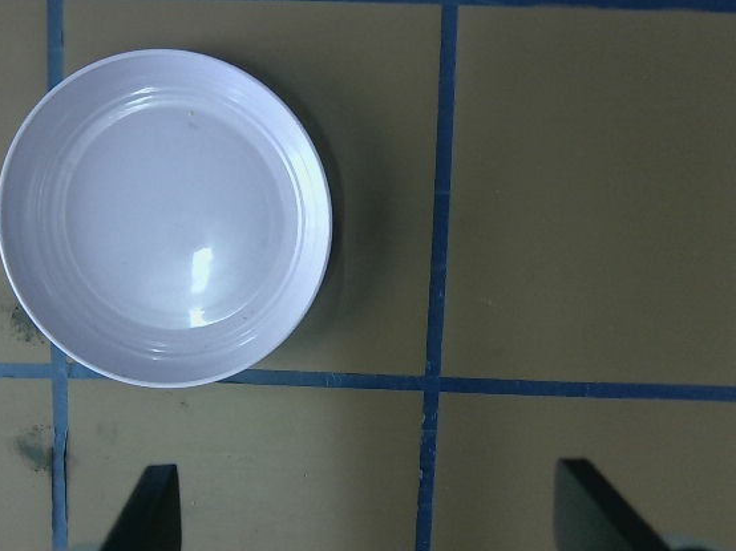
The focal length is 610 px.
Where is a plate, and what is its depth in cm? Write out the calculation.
Location: (165, 213)
Opposite edges: (164, 49), (164, 385)
Span in pixels = 385 − 49 = 336 px
Physical span ≈ 20.0 cm
Distance from the camera = focal length × physical span ÷ span in pixels = 610 × 20.0 ÷ 336 = 36.3 cm
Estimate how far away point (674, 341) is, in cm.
38.7
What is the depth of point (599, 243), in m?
0.383
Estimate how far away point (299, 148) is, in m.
0.366
